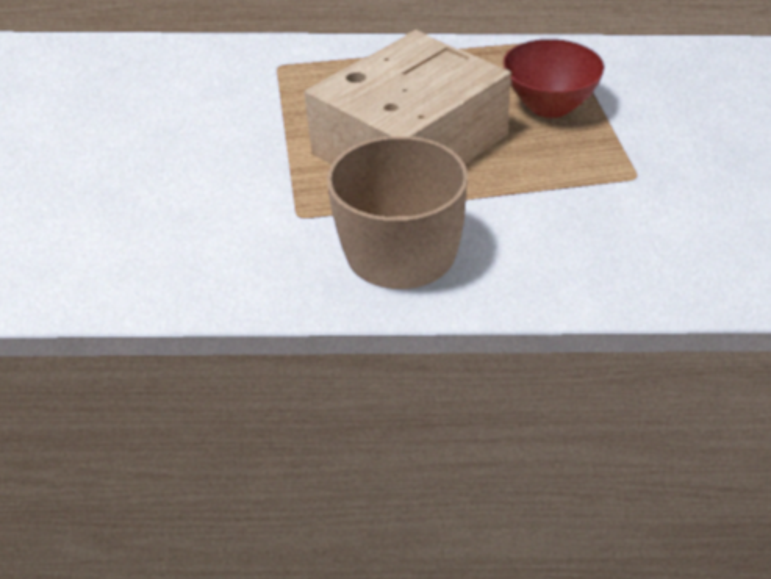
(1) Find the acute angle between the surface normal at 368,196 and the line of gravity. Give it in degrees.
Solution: 82
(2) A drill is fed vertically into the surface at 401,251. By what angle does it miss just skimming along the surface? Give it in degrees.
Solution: 5
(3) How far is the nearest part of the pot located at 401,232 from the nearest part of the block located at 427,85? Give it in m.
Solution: 0.008
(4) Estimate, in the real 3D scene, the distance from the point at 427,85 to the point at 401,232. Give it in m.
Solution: 0.236
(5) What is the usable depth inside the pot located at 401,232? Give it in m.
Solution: 0.087
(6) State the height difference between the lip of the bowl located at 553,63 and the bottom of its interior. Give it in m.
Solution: 0.053
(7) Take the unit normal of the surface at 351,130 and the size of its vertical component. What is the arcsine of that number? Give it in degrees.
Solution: 0
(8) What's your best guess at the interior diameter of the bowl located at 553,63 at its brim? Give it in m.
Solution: 0.111
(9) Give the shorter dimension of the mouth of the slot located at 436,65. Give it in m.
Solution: 0.035
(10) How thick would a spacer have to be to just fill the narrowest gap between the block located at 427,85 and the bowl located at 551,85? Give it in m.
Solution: 0.018
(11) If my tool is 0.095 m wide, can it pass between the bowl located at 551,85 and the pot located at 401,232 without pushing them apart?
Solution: yes
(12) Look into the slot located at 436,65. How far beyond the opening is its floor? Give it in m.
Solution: 0.005
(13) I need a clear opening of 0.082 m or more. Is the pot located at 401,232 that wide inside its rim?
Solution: yes
